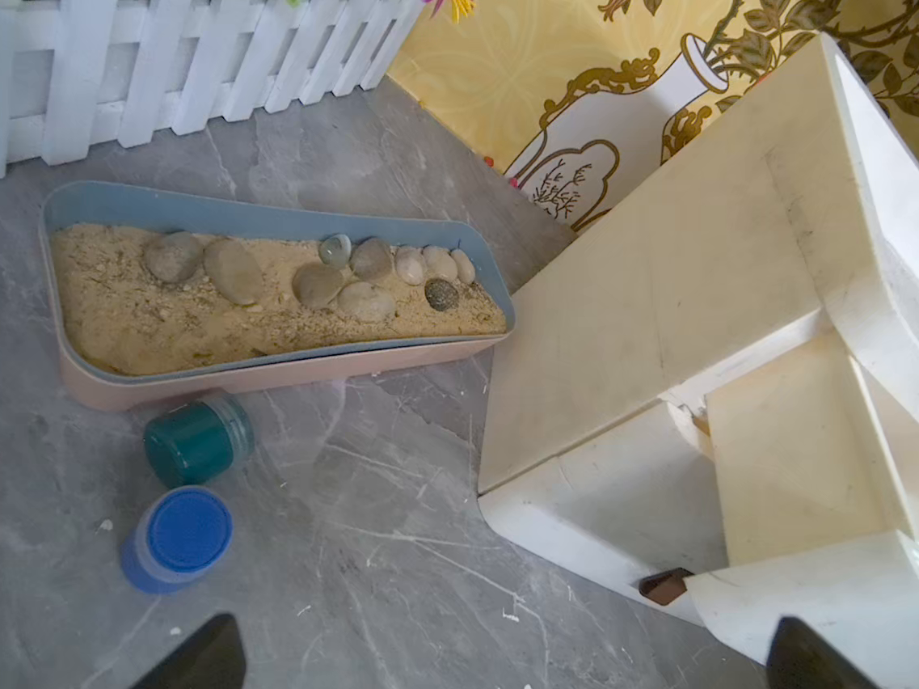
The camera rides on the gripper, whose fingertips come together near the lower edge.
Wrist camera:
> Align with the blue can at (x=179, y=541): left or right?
left
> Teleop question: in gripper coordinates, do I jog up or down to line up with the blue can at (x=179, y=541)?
down
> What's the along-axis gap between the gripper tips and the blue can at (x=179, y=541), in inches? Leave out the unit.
3.7
